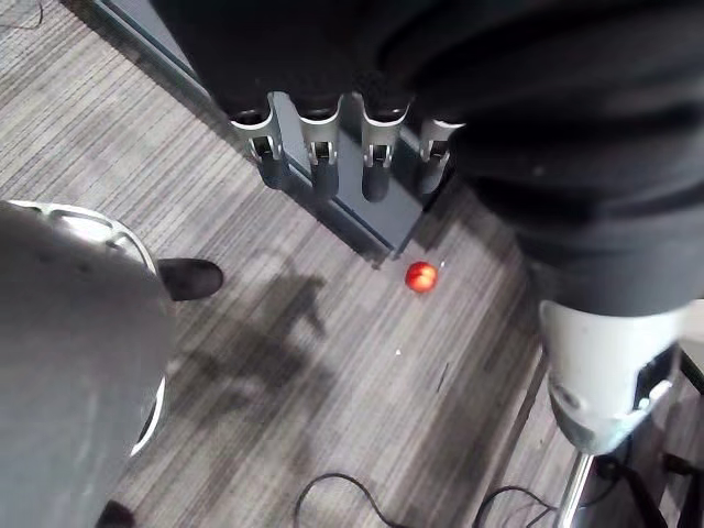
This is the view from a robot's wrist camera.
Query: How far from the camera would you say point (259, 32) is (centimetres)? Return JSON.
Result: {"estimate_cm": 7}
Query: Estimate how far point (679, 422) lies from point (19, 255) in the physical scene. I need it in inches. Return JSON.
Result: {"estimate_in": 49}
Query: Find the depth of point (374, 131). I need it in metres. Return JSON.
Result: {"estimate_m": 0.14}
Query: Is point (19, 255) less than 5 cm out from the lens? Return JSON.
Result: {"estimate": false}
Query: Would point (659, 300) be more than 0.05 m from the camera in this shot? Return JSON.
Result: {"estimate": true}
